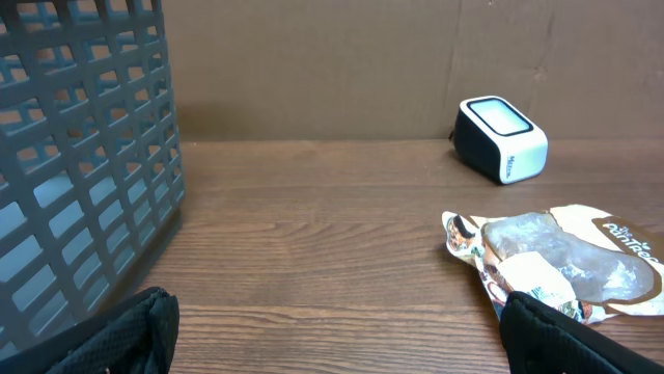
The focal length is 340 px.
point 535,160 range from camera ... 470 mm
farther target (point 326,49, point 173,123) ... Point 326,49
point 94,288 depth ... 258 mm
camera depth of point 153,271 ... 342 mm
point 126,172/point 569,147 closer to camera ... Point 126,172
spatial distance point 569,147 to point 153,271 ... 656 mm
